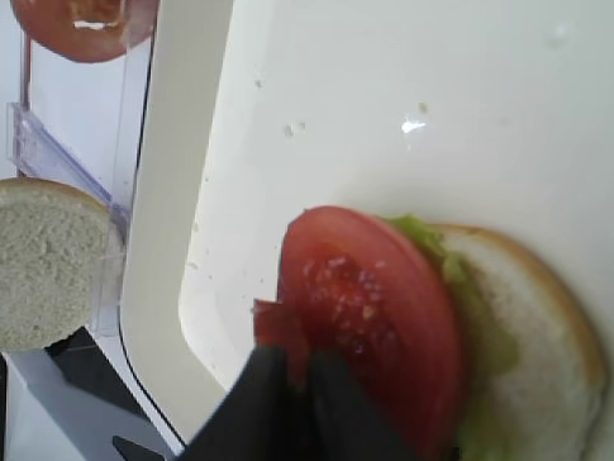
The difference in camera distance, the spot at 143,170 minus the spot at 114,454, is -182 millimeters.
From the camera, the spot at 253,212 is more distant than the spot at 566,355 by 95 millimeters.
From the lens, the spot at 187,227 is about 256 millimeters away.
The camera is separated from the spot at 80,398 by 404 millimeters.
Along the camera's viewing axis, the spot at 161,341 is 271 millimeters out.
